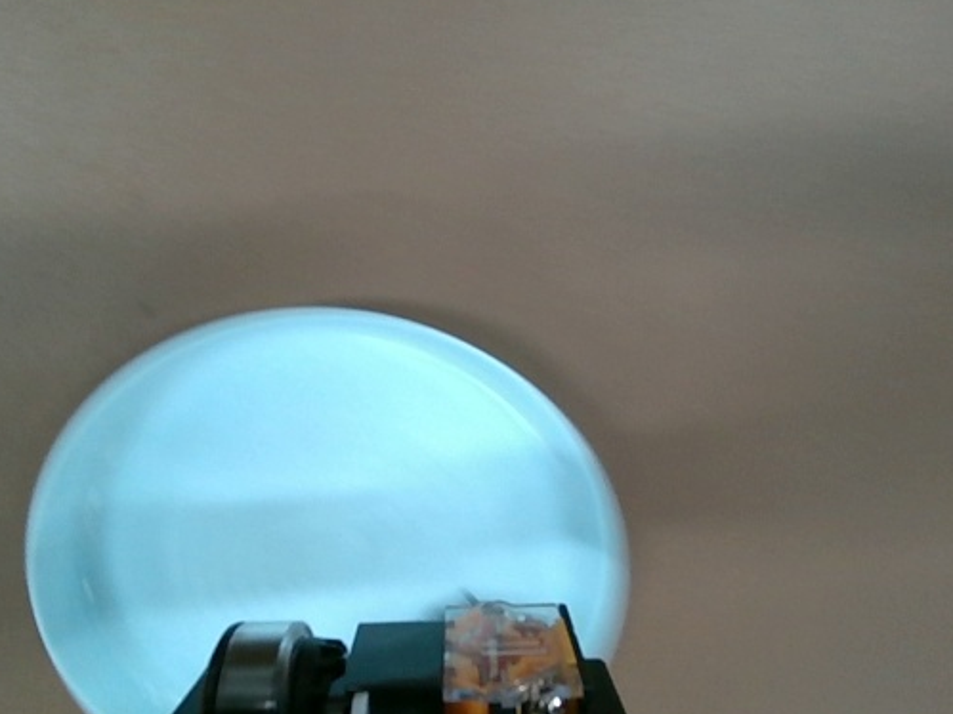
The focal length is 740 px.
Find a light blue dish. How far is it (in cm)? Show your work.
Pixel: (331, 468)
Edge pixels: (27, 558), (593, 455)
Size in the image = √((593 − 27)² + (558 − 455)²) = 575 px
Physical size ≈ 17.3 cm
Depth = focal length × physical size ÷ size in the image = 740 × 17.3 ÷ 575 = 22.3 cm
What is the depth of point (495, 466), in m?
0.237
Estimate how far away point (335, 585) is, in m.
0.248
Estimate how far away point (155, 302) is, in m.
0.217
